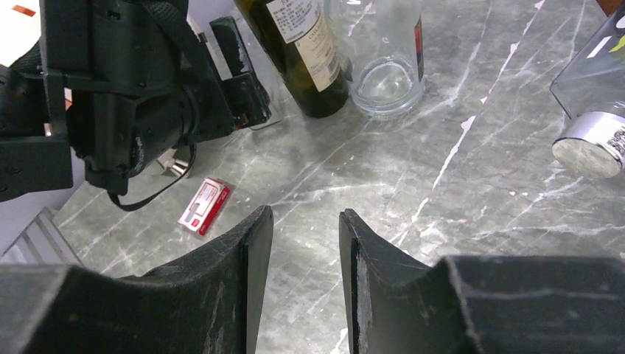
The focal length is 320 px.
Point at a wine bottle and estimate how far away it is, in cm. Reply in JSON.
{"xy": [287, 21], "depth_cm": 29.8}
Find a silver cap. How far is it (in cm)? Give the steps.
Pixel: (589, 147)
Endpoints: (588, 112), (588, 177)
Size in pixels = 177 - 112 = 65 px
Real size: about 3.7 cm
Depth = focal length * real size / size in pixels = 320 * 3.7 / 65 = 18.2 cm
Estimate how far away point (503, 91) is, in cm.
36.4
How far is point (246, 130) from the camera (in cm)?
46.9
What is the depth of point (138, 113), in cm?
20.7
